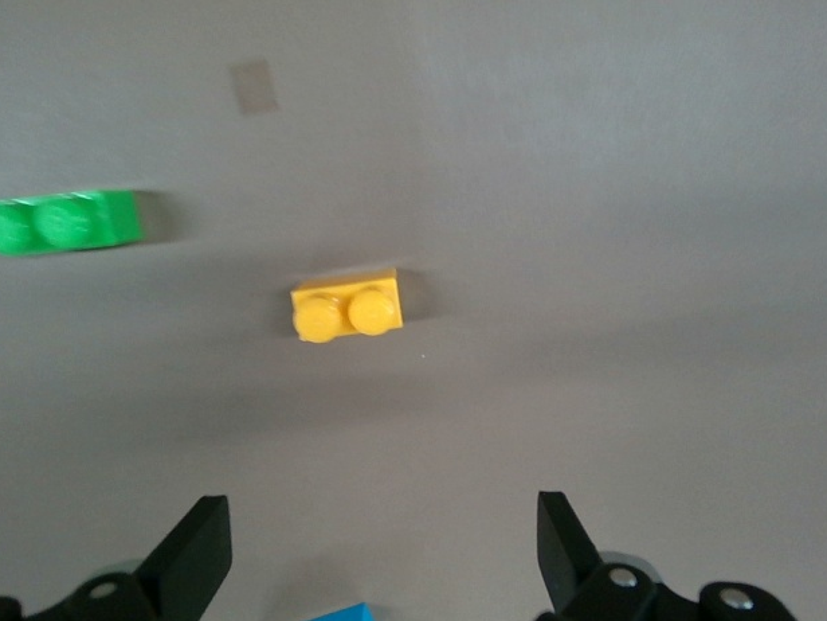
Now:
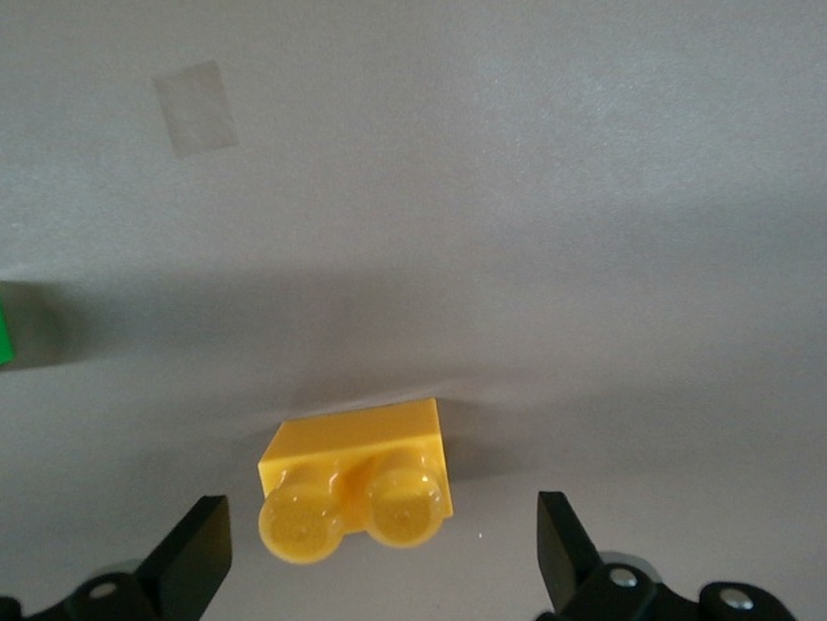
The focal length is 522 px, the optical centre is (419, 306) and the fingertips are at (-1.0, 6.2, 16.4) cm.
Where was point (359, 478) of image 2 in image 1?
[347, 303]
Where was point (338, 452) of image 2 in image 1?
[336, 288]
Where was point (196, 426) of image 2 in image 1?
[252, 281]
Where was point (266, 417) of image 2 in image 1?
[295, 276]
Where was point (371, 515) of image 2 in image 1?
[353, 320]
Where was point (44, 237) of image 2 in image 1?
[161, 163]
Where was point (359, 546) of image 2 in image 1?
[346, 342]
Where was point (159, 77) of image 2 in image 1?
[231, 66]
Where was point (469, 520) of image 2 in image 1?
[415, 345]
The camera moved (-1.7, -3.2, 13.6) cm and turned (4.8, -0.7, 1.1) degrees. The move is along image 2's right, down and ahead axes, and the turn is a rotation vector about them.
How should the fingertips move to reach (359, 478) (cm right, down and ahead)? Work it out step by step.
Same point in image 1: (347, 303)
Lens distortion: small
With the camera's turn undone = (347, 303) rotated by (-4.8, 0.7, -1.1) degrees = (354, 348)
Disparity in y = 348 − 478 = -130 px
Pixels from centre = 348 − 306 = 42 px
Depth = (focal length × move down − pixels from centre × move ahead) ÷ disparity = (522 × (-3.2) − 42 × 13.6) ÷ (-130) = (-1670.4 − 571.2) ÷ (-130) = -2241.6 ÷ (-130) = 17.2 cm
Right of the camera = (x − centre x) × depth ÷ focal length = (359 − 419) × 17.2 ÷ 522 = -2.0 cm
Down from the camera = (y − centre y) × depth ÷ focal length = (478 − 306) × 17.2 ÷ 522 = 5.7 cm
Offset = (right, down, depth) − fingertips = (-2.0, 5.7, 17.2) − (-1.0, 6.2, 16.4) = (-1.0, -0.5, 0.8) cm
Is that point where the fingertips would close? maybe
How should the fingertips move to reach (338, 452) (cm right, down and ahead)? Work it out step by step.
Same point in image 1: (336, 288)
Lens distortion: small
With the camera's turn undone = (336, 288) rotated by (-4.8, 0.7, -1.1) degrees = (343, 333)
Disparity in y = 333 − 452 = -119 px
Pixels from centre = 333 − 306 = 27 px
Depth = (focal length × move down − pixels from centre × move ahead) ÷ disparity = (522 × (-3.2) − 27 × 13.6) ÷ (-119) = (-1670.4 − 367.2) ÷ (-119) = -2037.6 ÷ (-119) = 17.1 cm
Right of the camera = (x − centre x) × depth ÷ focal length = (338 − 419) × 17.1 ÷ 522 = -2.7 cm
Down from the camera = (y − centre y) × depth ÷ focal length = (452 − 306) × 17.1 ÷ 522 = 4.8 cm
Offset = (right, down, depth) − fingertips = (-2.7, 4.8, 17.1) − (-1.0, 6.2, 16.4) = (-1.7, -1.4, 0.7) cm
Is that point where the fingertips would close? maybe
